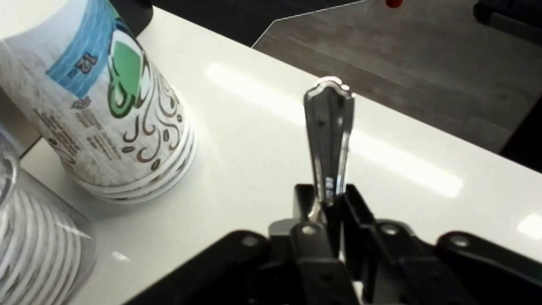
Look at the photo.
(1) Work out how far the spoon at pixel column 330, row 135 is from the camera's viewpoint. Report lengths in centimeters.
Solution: 17 centimeters
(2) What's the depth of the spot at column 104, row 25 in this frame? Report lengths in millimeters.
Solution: 187 millimeters
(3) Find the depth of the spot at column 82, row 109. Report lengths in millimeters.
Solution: 196 millimeters
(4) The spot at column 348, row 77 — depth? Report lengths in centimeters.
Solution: 140 centimeters
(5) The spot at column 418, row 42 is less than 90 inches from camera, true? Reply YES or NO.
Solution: YES
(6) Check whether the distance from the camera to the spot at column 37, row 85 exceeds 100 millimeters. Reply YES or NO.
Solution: YES
